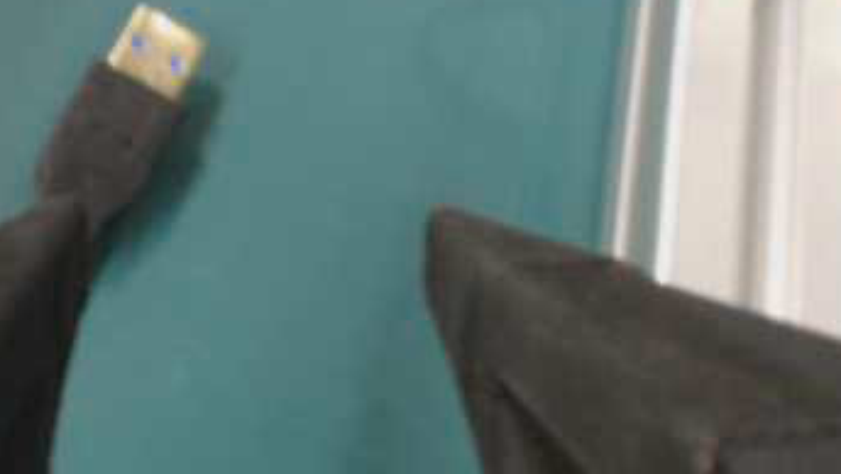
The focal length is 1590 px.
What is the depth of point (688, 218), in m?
0.217
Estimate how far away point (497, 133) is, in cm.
25.2
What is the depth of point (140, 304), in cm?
23.0
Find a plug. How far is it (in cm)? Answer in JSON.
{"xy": [155, 52], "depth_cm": 24.2}
